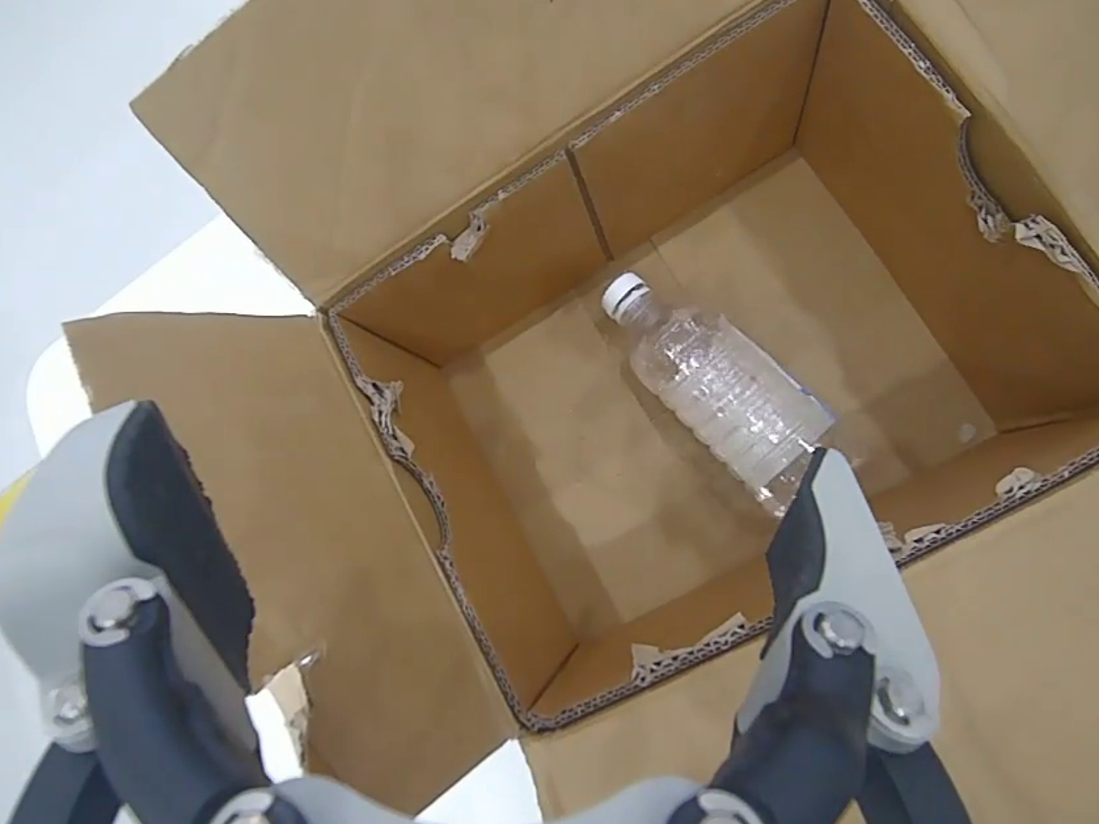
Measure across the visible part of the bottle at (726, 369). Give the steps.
True span: about 6.4 cm
Edges: (679, 417), (754, 342)
Span in the image = sqrt((754 - 679)^2 + (417 - 342)^2) = 106 px
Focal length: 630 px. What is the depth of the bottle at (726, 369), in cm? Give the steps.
Depth = focal length * true span / span in the image = 630 * 6.4 / 106 = 38.0 cm
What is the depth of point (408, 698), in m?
0.247
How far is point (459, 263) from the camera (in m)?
0.351
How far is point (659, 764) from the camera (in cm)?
24.8
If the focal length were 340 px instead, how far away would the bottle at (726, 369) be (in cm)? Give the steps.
Depth = focal length * true span / span in the image = 340 * 6.4 / 106 = 20.5 cm
